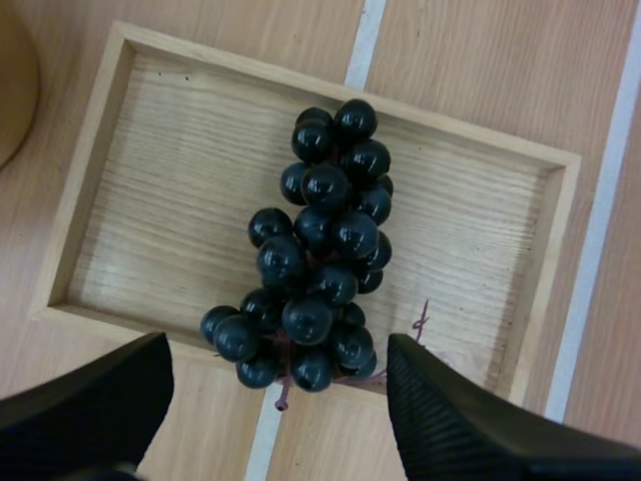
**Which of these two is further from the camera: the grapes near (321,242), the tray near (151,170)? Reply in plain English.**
The tray is further.

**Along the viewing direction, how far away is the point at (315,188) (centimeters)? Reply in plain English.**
It's about 16.9 centimetres away.

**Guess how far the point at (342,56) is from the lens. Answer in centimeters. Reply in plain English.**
It's roughly 23.0 centimetres from the lens.

